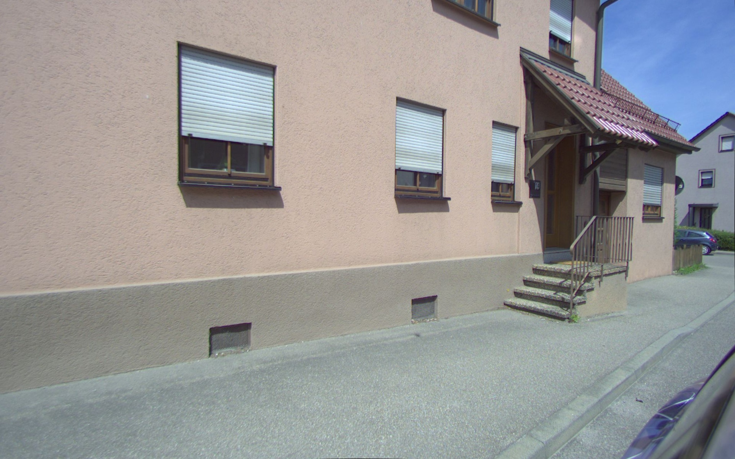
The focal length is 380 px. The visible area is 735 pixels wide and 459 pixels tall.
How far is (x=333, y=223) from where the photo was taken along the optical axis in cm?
435

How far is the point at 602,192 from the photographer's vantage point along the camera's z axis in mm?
8988

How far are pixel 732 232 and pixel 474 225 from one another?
28.5m

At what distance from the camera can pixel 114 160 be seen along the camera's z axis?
10.4 ft

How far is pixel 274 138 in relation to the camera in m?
3.97

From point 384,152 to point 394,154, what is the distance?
0.48ft

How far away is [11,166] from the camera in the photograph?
2.79 m

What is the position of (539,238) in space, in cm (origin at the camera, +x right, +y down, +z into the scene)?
(307, 23, 661)

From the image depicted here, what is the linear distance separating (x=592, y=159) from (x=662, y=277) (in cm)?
475

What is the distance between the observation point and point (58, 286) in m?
2.98

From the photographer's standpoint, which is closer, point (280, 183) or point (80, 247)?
point (80, 247)

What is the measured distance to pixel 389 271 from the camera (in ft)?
15.6

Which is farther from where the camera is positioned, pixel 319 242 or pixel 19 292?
pixel 319 242

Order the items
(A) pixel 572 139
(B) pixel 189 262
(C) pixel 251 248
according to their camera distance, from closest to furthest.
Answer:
1. (B) pixel 189 262
2. (C) pixel 251 248
3. (A) pixel 572 139

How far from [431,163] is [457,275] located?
158 cm

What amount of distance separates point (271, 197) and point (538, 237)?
4.86 meters

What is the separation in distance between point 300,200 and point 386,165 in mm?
1244

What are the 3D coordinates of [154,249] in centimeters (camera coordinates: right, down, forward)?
(-184, 21, 336)

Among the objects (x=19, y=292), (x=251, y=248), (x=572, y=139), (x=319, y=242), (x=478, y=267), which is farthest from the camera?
(x=572, y=139)

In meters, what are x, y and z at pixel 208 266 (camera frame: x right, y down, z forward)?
(-1.46, 0.37, 3.60)

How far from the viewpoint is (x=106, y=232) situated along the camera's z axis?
3.13 m

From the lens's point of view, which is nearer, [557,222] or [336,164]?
[336,164]

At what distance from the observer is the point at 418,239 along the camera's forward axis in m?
5.08
